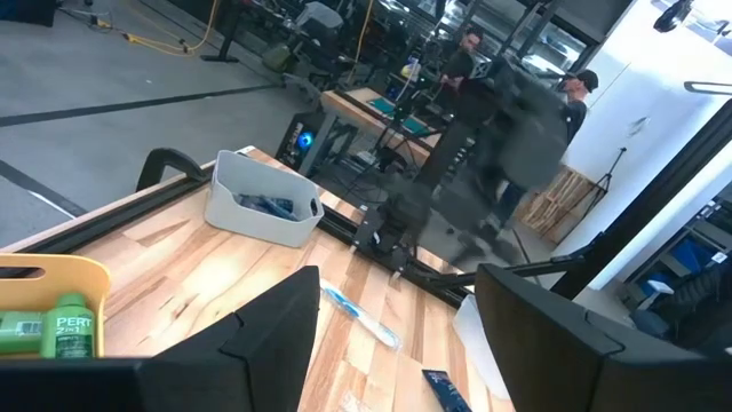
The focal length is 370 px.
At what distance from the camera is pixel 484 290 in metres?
0.101

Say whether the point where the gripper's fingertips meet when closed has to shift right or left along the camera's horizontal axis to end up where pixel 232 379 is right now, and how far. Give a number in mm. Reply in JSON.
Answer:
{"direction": "left", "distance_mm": 29}

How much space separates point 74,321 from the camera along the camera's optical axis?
333 mm

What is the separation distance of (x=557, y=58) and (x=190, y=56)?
4199mm

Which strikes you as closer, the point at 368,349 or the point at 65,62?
the point at 368,349

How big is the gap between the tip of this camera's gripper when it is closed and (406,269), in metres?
0.705

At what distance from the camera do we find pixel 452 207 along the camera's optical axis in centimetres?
41.4

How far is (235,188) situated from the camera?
71.0cm

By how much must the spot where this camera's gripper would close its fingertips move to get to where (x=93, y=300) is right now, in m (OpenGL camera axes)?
(-0.279, -0.070, -0.249)

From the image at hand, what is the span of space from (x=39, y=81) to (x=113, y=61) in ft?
2.931

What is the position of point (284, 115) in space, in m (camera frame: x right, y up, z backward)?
(-0.952, 1.072, -4.192)

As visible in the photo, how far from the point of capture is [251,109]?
12.476 ft

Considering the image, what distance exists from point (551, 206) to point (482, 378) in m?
4.288

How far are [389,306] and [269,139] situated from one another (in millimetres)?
3022

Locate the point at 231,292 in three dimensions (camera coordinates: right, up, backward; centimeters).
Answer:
(-19.5, -11.8, -52.8)

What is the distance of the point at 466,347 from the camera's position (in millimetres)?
705

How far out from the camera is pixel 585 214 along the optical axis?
4278 millimetres

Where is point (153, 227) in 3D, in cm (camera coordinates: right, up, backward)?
(-32.3, -2.6, -55.5)

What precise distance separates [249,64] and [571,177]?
4366mm

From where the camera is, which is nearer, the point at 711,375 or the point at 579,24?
the point at 711,375

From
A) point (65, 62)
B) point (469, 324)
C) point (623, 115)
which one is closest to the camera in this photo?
point (469, 324)

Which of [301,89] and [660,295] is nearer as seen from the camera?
[660,295]

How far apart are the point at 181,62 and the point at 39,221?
2.957 m

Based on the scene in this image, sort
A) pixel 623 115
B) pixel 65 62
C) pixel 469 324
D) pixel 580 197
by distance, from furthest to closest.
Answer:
1. pixel 580 197
2. pixel 623 115
3. pixel 65 62
4. pixel 469 324

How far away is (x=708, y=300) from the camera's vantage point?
254.5cm

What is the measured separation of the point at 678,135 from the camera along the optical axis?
3711 millimetres

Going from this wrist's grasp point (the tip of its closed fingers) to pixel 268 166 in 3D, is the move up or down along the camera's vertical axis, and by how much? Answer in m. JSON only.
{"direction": "up", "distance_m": 0.103}
